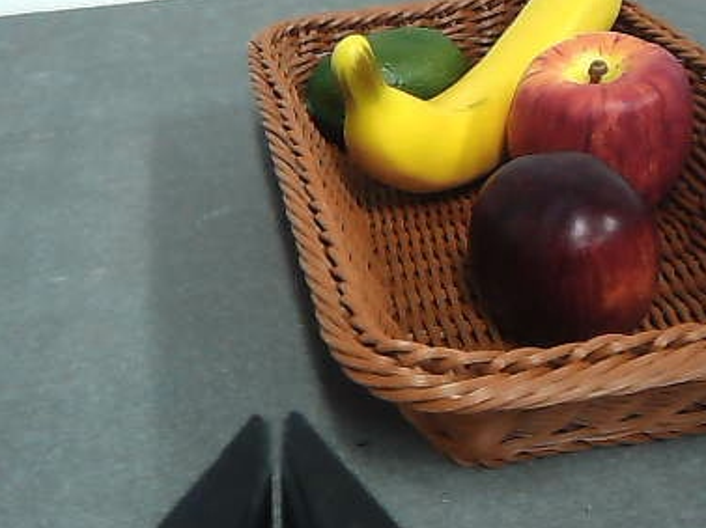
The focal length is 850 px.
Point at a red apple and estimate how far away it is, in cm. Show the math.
Pixel: (598, 109)
Opposite edges: (523, 79), (692, 139)
Apparent span = √((692 − 523)² + (139 − 79)²) = 179 px
True span ≈ 6.7 cm
Depth = focal length × true span / apparent span = 850 × 6.7 / 179 = 31.8 cm
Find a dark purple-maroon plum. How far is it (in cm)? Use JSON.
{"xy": [563, 249], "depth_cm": 26.2}
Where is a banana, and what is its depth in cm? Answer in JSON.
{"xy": [471, 84], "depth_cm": 37.9}
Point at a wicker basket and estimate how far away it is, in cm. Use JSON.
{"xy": [542, 377], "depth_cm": 21.0}
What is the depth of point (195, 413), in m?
0.29
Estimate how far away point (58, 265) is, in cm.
37.7
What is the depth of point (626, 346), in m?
0.21
